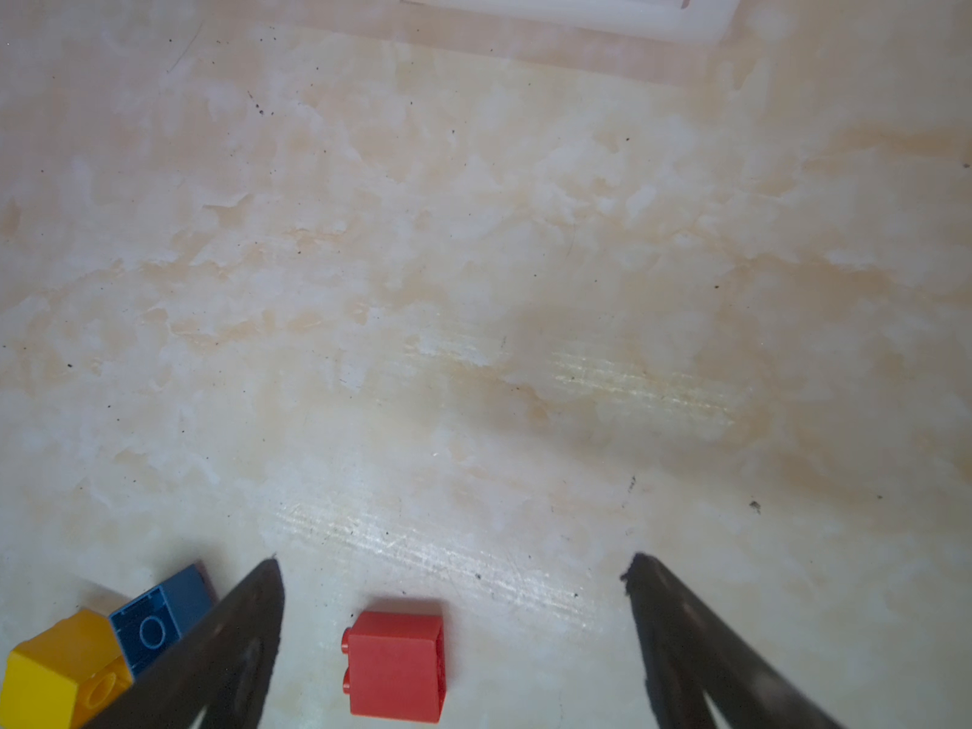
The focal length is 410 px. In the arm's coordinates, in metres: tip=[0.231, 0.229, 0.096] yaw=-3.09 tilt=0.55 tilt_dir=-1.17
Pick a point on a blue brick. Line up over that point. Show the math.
Blue brick: pixel (156, 618)
Going straight down, the gripper lands at: (489, 481)
Offset right in the image ≈ -0.147 m
Offset up in the image ≈ -0.058 m
Image right, in the arm's axes = (cos(yaw), sin(yaw)) = (cos(-3.09), sin(-3.09)) = (-0.999, -0.052)
Image up, in the arm's axes = (-sin(yaw), cos(yaw)) = (0.052, -0.999)
Move = offset right · image right + offset up · image up = -0.147 · (-0.999, -0.052) + (-0.058) · (0.052, -0.999) = (0.144, 0.066) m
New position = tip + move = (0.231, 0.229) + (0.144, 0.066) = (0.375, 0.295) m
Length of the move = √(0.144² + 0.066²) = 0.158 m
Lined up to begin with (within 0.02 m)? 0.158 ≥ 0.02, so no
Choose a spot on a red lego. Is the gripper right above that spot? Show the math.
Red lego: pixel (395, 677)
Going straight down, the gripper lands at: (489, 481)
Offset right in the image ≈ -0.038 m
Offset up in the image ≈ -0.072 m
Image right, in the arm's axes = (cos(yaw), sin(yaw)) = (cos(-3.09), sin(-3.09)) = (-0.999, -0.052)
Image up, in the arm's axes = (-sin(yaw), cos(yaw)) = (0.052, -0.999)
Move = offset right · image right + offset up · image up = -0.038 · (-0.999, -0.052) + (-0.072) · (0.052, -0.999) = (0.034, 0.074) m
New position = tip + move = (0.231, 0.229) + (0.034, 0.074) = (0.265, 0.303) m
Length of the move = √(0.034² + 0.074²) = 0.081 m
Lined up (within 0.02 m)? 0.081 ≥ 0.02, so no
